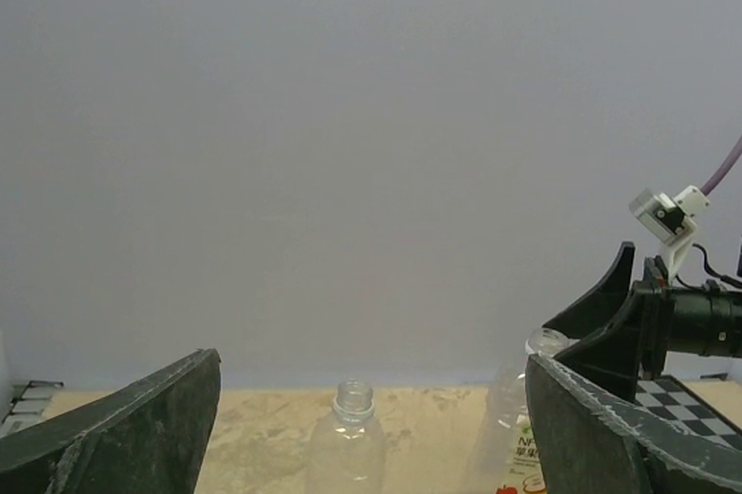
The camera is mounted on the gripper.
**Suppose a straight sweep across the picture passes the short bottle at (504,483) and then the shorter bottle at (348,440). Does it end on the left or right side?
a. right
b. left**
b

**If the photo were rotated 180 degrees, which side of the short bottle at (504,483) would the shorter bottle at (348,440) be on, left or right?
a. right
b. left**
a

